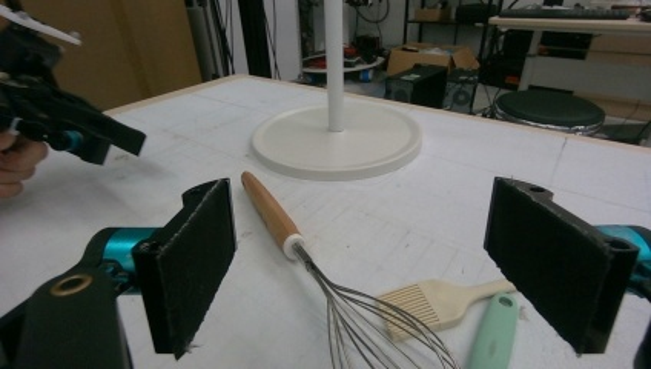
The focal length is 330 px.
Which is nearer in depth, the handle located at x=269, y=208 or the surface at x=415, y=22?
It looks like the handle located at x=269, y=208 is nearer.
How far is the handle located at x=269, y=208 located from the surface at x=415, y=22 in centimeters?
About 321.8 cm.
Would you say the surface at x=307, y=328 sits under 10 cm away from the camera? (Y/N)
N.
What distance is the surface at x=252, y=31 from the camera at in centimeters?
148.7 cm.
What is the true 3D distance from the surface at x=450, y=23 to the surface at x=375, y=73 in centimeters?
roughly 75.4 cm
